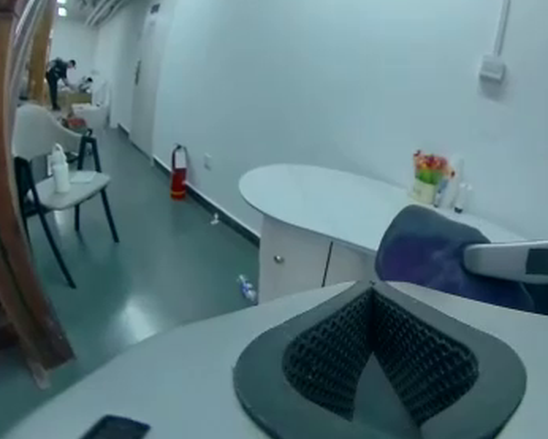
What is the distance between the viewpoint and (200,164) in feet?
6.766

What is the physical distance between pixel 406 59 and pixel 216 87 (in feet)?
4.632

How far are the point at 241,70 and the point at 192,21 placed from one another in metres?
1.045

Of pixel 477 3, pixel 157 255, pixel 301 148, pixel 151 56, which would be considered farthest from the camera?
pixel 151 56

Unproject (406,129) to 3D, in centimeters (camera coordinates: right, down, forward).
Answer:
(53.1, -36.8, 83.2)

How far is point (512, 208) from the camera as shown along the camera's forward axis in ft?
2.004

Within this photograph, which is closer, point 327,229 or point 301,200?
point 327,229

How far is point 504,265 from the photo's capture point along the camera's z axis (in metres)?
0.134

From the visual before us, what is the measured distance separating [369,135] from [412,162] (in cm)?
23.4

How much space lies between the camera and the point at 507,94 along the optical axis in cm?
50.1

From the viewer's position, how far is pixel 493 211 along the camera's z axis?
0.668 meters

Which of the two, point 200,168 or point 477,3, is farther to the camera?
point 200,168

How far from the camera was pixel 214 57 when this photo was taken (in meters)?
1.657

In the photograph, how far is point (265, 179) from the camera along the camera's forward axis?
82.5cm

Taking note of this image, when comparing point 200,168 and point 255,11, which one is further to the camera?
point 200,168

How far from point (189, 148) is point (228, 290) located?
1.330 metres

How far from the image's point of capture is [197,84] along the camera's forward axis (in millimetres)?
1883

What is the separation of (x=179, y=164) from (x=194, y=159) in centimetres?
13.0

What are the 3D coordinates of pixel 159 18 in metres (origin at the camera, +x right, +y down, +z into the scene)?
(-1.605, -2.251, 2.366)

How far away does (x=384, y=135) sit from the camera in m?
0.911

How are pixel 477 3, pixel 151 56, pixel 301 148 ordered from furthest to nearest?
pixel 151 56
pixel 301 148
pixel 477 3

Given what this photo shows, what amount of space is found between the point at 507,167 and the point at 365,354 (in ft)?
3.146

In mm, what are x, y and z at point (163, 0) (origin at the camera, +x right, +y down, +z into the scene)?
(-1580, -2443, 2260)
